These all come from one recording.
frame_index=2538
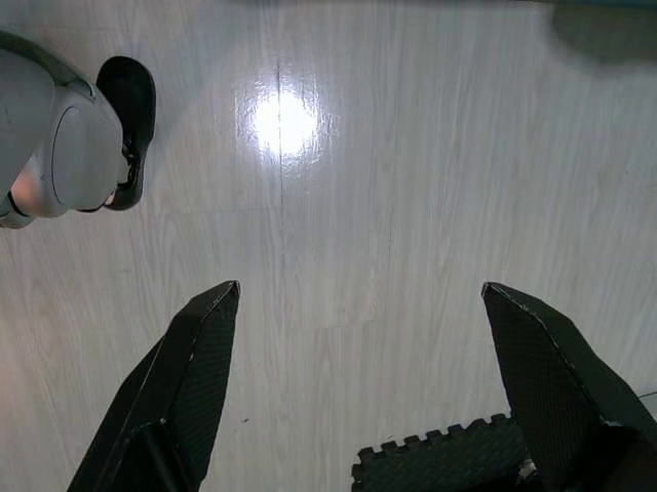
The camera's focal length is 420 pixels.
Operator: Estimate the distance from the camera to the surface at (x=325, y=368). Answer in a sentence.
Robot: Its depth is about 71.0 cm.
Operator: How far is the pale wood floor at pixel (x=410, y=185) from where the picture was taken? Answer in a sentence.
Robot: It's 63.9 cm away.
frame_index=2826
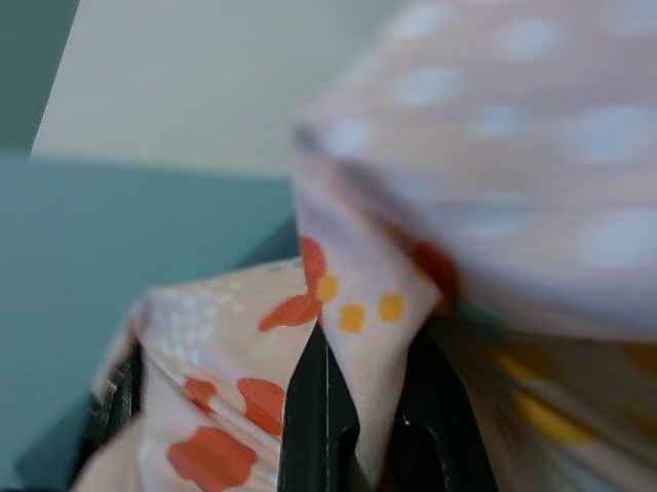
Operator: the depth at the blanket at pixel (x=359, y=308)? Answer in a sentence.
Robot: Its depth is about 7.0 cm.
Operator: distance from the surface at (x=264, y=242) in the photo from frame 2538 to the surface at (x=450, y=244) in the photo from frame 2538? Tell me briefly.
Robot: Close to 30.3 cm.
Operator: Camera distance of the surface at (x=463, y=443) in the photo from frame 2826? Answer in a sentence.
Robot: The surface at (x=463, y=443) in the photo from frame 2826 sits about 6.4 cm away.
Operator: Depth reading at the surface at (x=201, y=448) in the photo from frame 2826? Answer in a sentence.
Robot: The surface at (x=201, y=448) in the photo from frame 2826 sits about 12.0 cm away.
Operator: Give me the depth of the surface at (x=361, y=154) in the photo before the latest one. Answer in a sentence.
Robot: The depth is 61.2 cm.
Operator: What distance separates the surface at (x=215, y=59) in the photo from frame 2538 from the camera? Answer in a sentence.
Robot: I'd say 53.8 cm.
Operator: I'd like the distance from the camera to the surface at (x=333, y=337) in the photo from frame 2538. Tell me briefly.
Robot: Approximately 69.7 cm.
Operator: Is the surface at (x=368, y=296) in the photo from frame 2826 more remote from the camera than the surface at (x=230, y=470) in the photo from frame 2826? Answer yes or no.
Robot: No.
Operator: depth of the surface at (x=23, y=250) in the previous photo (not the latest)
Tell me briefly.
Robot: Estimated at 56.3 cm.
